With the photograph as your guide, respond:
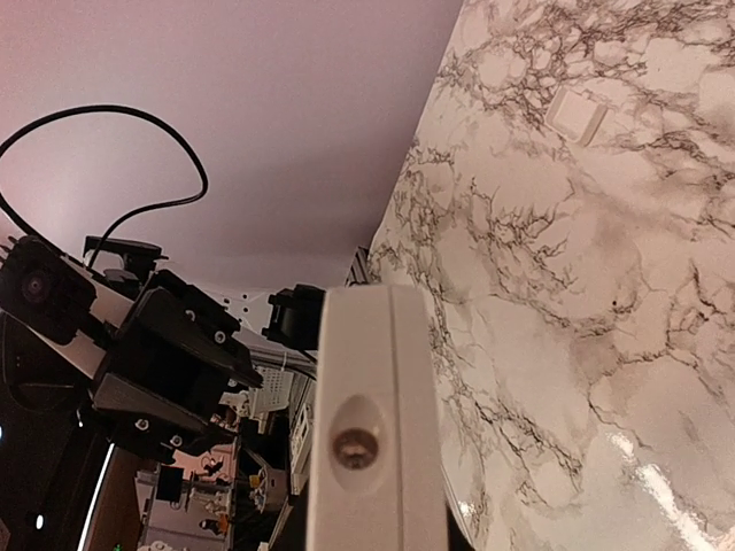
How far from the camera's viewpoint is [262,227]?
71.6cm

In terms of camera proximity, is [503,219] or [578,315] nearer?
[578,315]

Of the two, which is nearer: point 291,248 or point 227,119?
point 227,119

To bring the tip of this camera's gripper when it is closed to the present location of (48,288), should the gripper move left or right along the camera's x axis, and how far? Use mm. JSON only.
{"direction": "left", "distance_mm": 142}

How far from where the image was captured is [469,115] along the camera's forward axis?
439 millimetres

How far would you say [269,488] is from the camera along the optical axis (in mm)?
2133

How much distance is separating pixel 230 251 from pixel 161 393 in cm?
57.2

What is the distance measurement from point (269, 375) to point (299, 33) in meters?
0.878

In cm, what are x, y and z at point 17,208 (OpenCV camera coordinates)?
(-71.2, -13.5, 60.6)

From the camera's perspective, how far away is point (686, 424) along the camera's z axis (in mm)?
135

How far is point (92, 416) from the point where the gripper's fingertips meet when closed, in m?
0.159

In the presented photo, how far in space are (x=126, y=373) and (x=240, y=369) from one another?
0.223ft

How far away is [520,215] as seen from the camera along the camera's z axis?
312 mm

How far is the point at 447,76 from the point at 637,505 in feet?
1.853

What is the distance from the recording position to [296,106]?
2.029ft

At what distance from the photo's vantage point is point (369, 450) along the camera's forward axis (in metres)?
0.042

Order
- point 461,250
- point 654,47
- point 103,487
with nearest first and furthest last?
1. point 654,47
2. point 461,250
3. point 103,487

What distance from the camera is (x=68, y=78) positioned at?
0.523 metres

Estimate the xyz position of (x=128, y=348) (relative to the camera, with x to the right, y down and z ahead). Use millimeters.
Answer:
(-115, 38, 173)

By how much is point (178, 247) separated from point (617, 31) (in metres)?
0.749

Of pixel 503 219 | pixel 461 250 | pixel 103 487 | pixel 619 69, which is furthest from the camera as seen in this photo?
pixel 103 487

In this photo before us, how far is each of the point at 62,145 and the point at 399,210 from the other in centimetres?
63.6

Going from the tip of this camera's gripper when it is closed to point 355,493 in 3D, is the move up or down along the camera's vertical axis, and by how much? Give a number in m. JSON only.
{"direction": "up", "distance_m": 0.027}

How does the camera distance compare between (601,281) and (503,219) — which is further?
(503,219)

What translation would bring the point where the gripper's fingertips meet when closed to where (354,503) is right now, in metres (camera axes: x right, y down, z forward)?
(-0.003, -0.026, -0.056)

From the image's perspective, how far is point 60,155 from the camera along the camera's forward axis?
0.582 meters

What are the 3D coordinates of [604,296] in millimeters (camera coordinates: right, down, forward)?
(150, 15, 210)
